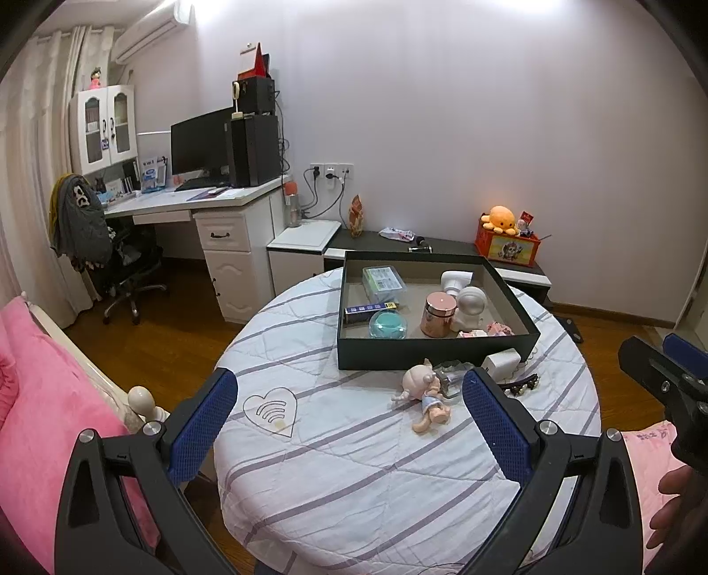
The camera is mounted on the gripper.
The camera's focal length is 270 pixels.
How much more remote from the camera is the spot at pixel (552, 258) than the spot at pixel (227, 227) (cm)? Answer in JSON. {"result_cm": 24}
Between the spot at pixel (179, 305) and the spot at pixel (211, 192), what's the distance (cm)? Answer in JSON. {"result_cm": 84}
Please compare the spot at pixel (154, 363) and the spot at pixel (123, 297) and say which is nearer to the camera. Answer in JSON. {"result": "spot at pixel (154, 363)"}
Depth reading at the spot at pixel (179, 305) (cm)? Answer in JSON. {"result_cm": 158}
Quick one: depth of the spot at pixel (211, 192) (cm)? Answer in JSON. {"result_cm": 119}
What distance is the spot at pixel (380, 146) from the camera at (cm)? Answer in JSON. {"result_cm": 130}
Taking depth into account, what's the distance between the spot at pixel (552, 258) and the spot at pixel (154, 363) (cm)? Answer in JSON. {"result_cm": 243}
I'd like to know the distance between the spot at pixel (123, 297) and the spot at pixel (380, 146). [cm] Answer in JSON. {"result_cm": 192}
